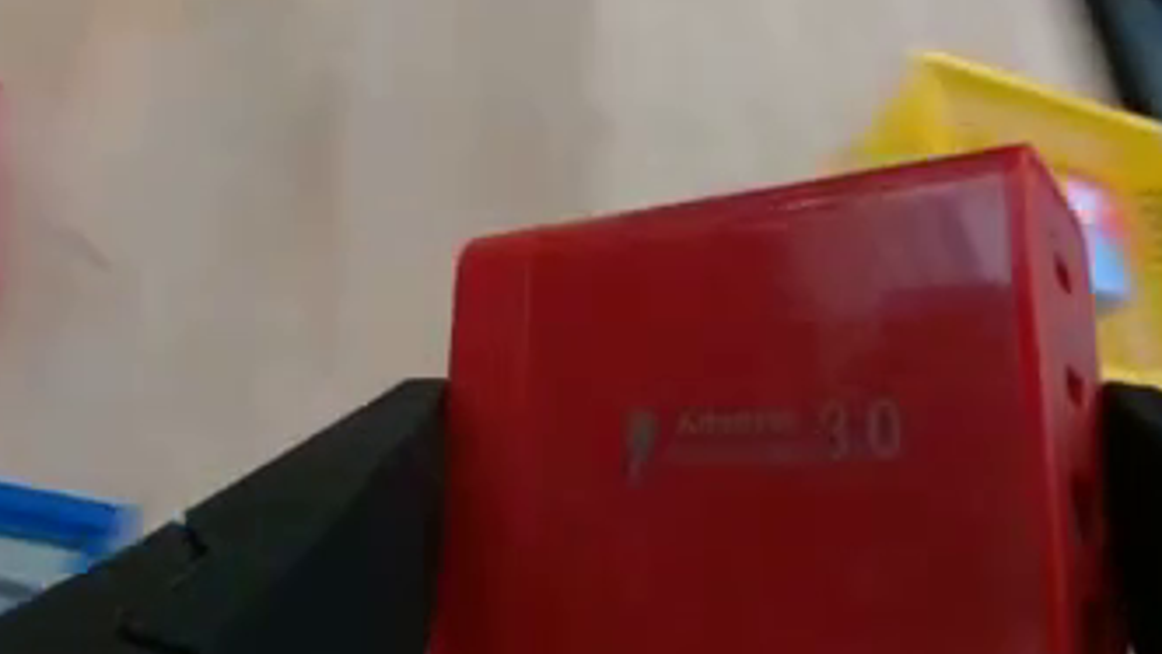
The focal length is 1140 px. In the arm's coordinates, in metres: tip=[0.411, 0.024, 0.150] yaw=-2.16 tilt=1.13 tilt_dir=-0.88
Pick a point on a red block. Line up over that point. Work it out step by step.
Red block: at (761, 463)
Going straight down, the gripper lands at: (763, 422)
Offset right in the picture ≈ -0.009 m
Offset up in the picture ≈ -0.012 m
Picture right, in the arm's axes = (cos(yaw), sin(yaw)) = (cos(-2.16), sin(-2.16)) = (-0.556, -0.831)
Picture up, in the arm's axes = (-sin(yaw), cos(yaw)) = (0.831, -0.556)
Move = offset right × picture right + offset up × picture up = -0.009 × (-0.556, -0.831) + (-0.012) × (0.831, -0.556) = (-0.005, 0.014) m
New position = tip + move = (0.411, 0.024) + (-0.005, 0.014) = (0.406, 0.038) m
Distance to move = √((-0.005)² + 0.014²) = 0.015 m
Lined up to begin with (within 0.02 m)? 0.015 < 0.02, so yes
